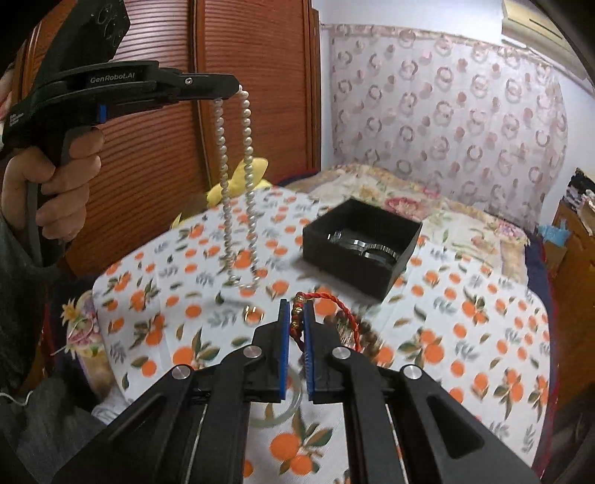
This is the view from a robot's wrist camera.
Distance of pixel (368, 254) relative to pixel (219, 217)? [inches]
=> 11.8
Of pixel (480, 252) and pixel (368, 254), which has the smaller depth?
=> pixel (368, 254)
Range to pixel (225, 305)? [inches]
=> 10.7
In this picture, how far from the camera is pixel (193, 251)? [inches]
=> 14.2
